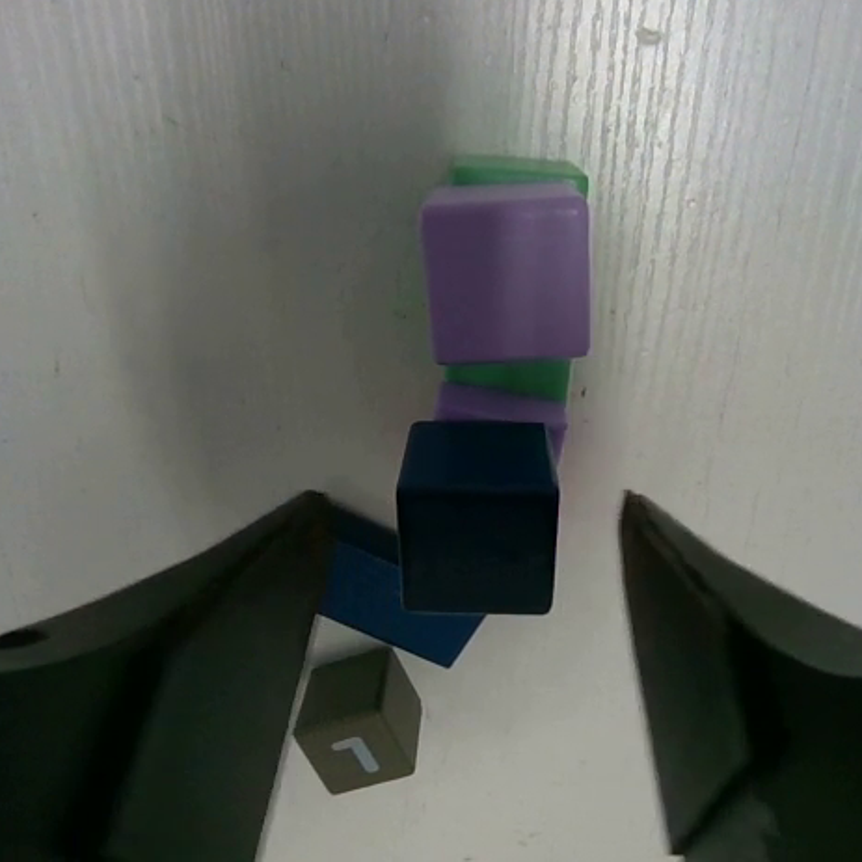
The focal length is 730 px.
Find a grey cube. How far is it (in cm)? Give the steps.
Position in the image: (358, 727)
Edges: (340, 662), (377, 783)
Span in pixels = √((377 - 340)² + (783 - 662)²) = 127 px
Physical span ≈ 3.9 cm
Depth = focal length · physical span / span in pixels = 730 · 3.9 / 127 = 22.4 cm
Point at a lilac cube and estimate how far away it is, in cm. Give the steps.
Position in the image: (507, 252)
Edges: (427, 276), (588, 268)
Span in pixels = √((588 - 427)² + (276 - 268)²) = 161 px
Physical span ≈ 2.9 cm
Depth = focal length · physical span / span in pixels = 730 · 2.9 / 161 = 13.1 cm
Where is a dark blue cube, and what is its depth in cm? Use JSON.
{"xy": [477, 488], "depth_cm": 13.3}
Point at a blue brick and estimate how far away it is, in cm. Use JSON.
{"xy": [362, 600], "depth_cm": 21.5}
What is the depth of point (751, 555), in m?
0.228
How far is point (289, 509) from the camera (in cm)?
13.1
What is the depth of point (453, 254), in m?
0.129
